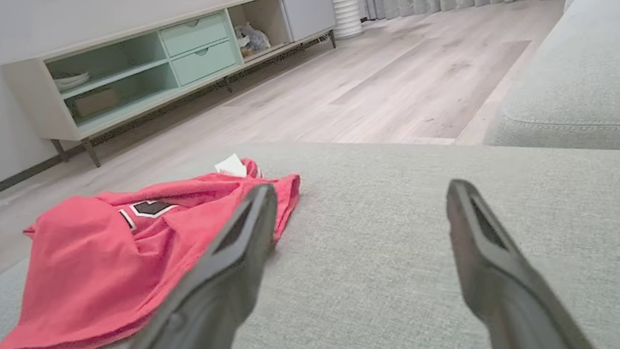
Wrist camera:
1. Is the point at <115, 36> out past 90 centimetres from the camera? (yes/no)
Yes
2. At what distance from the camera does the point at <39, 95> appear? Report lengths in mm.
It's 1868 millimetres away.
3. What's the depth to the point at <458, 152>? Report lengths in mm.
435 millimetres from the camera.
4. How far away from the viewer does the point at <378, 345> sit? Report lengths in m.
It's 0.236 metres away.
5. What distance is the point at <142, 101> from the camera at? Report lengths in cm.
I'd say 214.0 centimetres.
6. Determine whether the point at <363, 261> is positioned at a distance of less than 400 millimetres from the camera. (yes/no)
Yes
